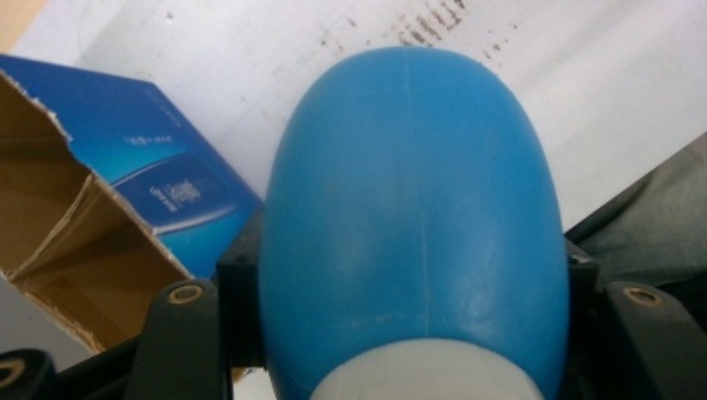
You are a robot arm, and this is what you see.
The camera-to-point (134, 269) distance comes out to 0.308 m.
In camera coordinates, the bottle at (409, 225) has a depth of 0.064 m.
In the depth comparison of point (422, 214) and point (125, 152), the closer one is point (422, 214).
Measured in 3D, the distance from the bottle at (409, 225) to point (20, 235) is 0.308 m.
